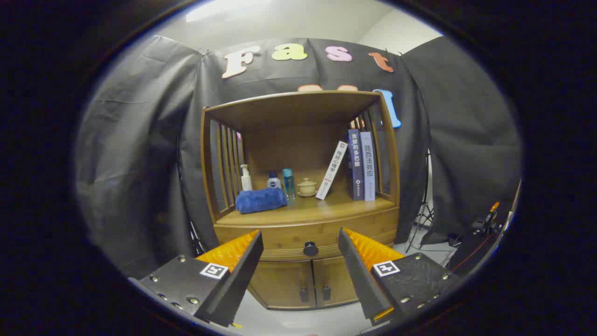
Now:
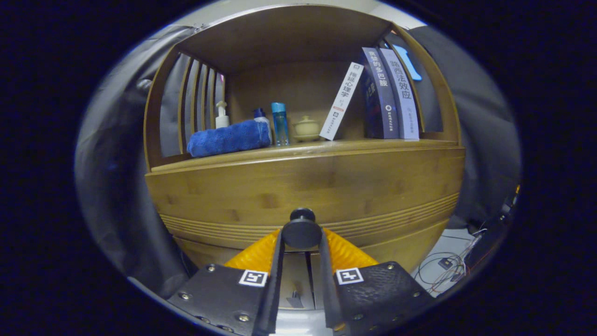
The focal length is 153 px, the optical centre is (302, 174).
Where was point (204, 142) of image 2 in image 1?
[249, 205]
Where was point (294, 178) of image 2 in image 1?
[307, 231]
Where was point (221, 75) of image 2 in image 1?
[239, 134]
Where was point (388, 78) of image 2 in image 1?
[361, 159]
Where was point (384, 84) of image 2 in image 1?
[357, 164]
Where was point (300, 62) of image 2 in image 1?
[301, 127]
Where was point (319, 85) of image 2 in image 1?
[315, 149]
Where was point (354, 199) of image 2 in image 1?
[332, 238]
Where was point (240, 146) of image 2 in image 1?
[271, 206]
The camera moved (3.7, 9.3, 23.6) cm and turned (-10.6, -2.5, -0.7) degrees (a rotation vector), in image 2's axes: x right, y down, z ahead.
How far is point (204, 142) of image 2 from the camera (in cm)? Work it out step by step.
Same point in image 1: (249, 205)
Lens distortion: too large to triangulate
Estimated depth ≈ 23.8 cm
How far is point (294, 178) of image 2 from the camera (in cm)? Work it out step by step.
Same point in image 1: (307, 231)
Lens distortion: too large to triangulate
Estimated depth ≈ 15.3 cm
